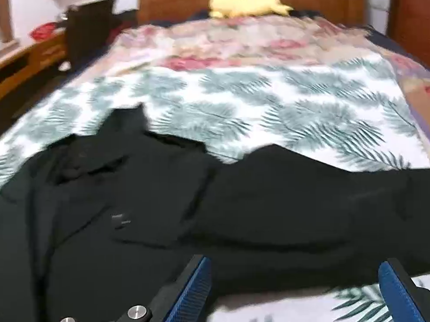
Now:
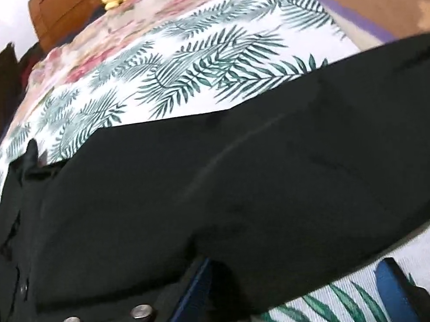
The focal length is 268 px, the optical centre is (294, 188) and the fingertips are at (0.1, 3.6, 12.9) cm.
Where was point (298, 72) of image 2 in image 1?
[391, 164]
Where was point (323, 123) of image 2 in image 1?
[409, 203]
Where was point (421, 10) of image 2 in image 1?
out of view
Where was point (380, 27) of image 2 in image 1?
out of view
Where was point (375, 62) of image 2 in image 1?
out of view
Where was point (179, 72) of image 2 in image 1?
[302, 123]
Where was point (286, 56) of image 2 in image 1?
[384, 149]
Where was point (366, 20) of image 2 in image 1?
out of view
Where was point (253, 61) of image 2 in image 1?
[361, 142]
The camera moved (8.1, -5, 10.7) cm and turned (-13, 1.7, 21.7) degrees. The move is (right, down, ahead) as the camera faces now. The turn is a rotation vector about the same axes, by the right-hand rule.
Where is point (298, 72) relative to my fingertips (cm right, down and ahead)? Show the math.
Same point in image 1: (391, 164)
Lens distortion: too large to triangulate
Estimated depth ≈ 21.1 cm
Right of the camera ≈ 0.3 cm
Down from the camera ≈ -9.8 cm
From the fingertips = (right, down, depth) - fingertips = (0.3, -9.8, 21.1) - (0.1, 3.6, 12.9) = (0.2, -13.4, 8.2) cm
Would closing now pinch that exact spot? no
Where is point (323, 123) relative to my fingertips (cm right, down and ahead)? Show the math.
Same point in image 1: (409, 203)
Lens distortion: too large to triangulate
Estimated depth ≈ 14.8 cm
Right of the camera = (x - centre x) · depth / focal length = (323 - 294) · 14.8 / 268 = 1.6 cm
Down from the camera = (y - centre y) · depth / focal length = (123 - 188) · 14.8 / 268 = -3.6 cm
From the fingertips = (right, down, depth) - fingertips = (1.6, -3.6, 14.8) - (0.1, 3.6, 12.9) = (1.5, -7.2, 1.9) cm
Would closing now pinch that exact spot? no
